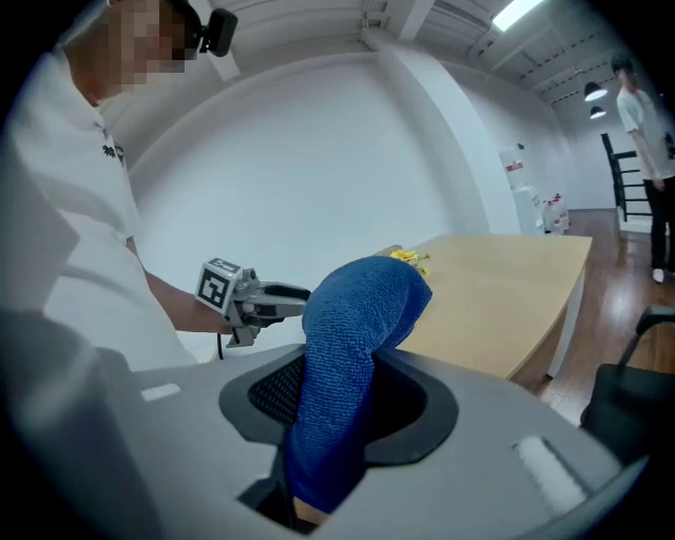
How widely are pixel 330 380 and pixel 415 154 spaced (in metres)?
1.51

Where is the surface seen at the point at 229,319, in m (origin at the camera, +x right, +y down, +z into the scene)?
(-0.183, 0.086, 0.228)

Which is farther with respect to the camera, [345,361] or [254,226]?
[254,226]

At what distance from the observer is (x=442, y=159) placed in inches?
41.08

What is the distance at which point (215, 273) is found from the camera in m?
0.21

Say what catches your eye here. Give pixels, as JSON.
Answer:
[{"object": "blue cloth", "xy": [352, 348]}]

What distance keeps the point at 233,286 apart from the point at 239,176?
1.14 meters

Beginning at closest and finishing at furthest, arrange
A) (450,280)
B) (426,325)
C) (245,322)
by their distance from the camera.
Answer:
1. (245,322)
2. (426,325)
3. (450,280)

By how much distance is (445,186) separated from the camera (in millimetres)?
1111

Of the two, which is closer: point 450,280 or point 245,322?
point 245,322

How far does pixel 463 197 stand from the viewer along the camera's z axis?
3.429 feet

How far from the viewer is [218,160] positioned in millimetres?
899

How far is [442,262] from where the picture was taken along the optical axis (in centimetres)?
69.5

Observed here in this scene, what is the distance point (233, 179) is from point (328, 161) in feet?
2.29

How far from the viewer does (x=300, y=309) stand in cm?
25.0

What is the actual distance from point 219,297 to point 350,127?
4.513 ft

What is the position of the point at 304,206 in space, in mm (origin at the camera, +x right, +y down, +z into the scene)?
(-239, -419, 1028)

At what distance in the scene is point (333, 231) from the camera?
1.07m
